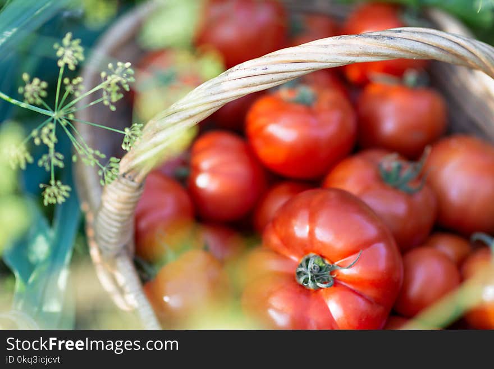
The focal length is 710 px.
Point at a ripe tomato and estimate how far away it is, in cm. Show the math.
Pixel: (324, 266)
Edges: (243, 293), (394, 242)
Size in pixels = sqrt((394 - 243)^2 + (293 - 242)^2) = 159 px
Actual size ≈ 8.6 cm
Distance = focal length * actual size / size in pixels = 710 * 8.6 / 159 = 38.4 cm
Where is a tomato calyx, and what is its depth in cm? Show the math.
Pixel: (318, 272)
Edges: (295, 277), (357, 260)
Size in pixels = sqrt((357 - 295)^2 + (277 - 260)^2) = 64 px
Actual size ≈ 3.4 cm
Distance = focal length * actual size / size in pixels = 710 * 3.4 / 64 = 37.7 cm
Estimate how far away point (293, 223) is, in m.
0.39
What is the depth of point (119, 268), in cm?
41.6
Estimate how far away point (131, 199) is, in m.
0.38
